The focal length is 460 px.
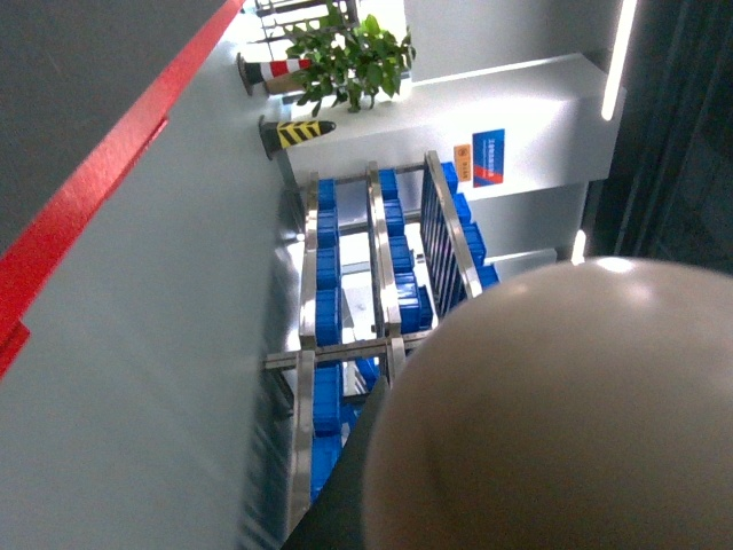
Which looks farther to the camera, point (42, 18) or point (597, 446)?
point (42, 18)

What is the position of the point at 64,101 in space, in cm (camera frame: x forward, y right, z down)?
(30.2, -20.8, -12.2)

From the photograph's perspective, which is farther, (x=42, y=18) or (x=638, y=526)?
(x=42, y=18)

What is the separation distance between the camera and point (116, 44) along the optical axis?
1.244 feet

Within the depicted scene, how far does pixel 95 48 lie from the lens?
0.35m

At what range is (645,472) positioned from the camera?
0.07 meters

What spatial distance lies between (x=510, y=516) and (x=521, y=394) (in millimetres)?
19

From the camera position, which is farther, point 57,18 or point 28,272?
point 57,18

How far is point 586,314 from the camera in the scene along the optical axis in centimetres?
8.2

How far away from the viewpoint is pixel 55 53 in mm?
302

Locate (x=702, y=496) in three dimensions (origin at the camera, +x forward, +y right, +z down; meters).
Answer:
(0.062, 0.044, 0.029)

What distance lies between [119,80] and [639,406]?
43.5 centimetres

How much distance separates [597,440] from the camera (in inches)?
2.70

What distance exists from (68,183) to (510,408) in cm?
32.0

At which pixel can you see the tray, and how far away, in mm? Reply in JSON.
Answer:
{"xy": [574, 424], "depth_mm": 71}

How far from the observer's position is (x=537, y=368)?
78 mm

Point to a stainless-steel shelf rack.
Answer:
(378, 288)

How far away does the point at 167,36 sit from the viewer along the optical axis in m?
0.48
